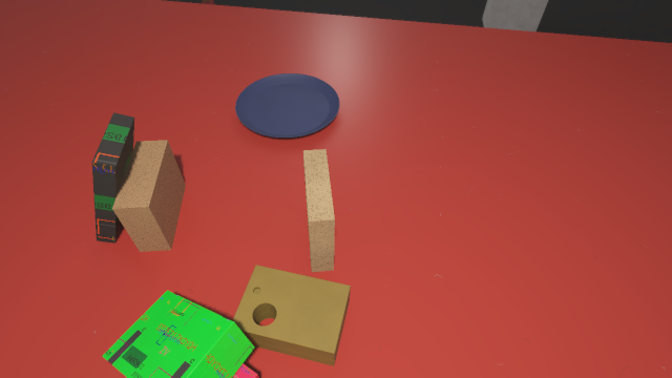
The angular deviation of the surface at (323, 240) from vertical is 0 deg.
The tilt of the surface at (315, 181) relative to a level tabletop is 0 deg.
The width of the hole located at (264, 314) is 0.9in.
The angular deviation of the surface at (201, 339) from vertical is 64 deg.
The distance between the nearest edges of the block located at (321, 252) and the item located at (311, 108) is 4.4in.
